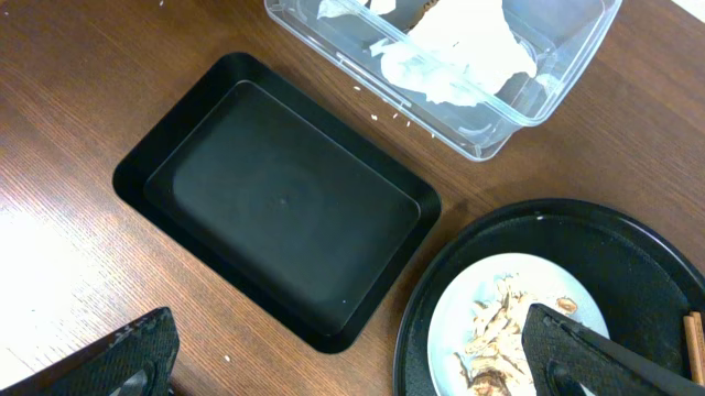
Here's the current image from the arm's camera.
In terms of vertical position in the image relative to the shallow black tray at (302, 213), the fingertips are further down.
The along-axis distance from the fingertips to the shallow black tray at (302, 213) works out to 25.8 centimeters.
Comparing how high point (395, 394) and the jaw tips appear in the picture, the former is lower.
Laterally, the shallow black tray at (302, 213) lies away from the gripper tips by 5.3 centimeters to the left.
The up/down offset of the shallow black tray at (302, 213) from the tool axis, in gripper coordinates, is 10.7 centimeters down.
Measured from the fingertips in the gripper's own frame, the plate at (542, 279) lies 19.8 centimeters to the right, 16.8 centimeters down and 22.7 centimeters forward.
